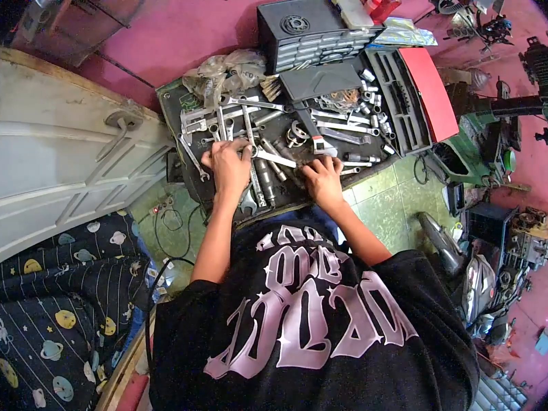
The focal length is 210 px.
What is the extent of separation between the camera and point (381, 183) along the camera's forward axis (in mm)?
1363

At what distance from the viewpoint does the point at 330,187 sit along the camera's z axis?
0.474 m

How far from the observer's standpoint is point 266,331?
0.702 ft

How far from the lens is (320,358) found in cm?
16.7

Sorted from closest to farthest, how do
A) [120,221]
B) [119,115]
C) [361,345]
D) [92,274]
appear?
[361,345]
[119,115]
[92,274]
[120,221]

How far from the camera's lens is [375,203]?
1.379m

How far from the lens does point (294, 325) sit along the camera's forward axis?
0.676 ft

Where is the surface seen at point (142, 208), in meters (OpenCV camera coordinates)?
(-0.957, 0.020, 1.320)

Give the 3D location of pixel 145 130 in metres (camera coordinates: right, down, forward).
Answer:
(-0.413, -0.239, 0.552)

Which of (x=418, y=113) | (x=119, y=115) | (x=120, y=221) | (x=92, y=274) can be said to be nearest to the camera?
(x=119, y=115)

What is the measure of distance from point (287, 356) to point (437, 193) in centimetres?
182.8

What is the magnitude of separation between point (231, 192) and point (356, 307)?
30.7 centimetres

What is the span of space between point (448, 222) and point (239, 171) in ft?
6.444

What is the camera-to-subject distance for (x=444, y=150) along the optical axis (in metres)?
1.183

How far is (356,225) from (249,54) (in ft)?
1.657

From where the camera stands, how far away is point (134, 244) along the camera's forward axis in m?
1.193

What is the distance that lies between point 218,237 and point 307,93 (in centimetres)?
40.1

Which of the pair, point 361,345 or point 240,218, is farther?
point 240,218

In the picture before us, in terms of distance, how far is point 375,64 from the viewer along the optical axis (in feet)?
1.695

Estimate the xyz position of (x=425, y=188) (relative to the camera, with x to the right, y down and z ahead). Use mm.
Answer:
(1216, -135, 1374)

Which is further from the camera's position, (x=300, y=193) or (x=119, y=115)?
(x=300, y=193)

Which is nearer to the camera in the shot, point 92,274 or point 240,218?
point 240,218

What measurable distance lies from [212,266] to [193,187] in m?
0.263
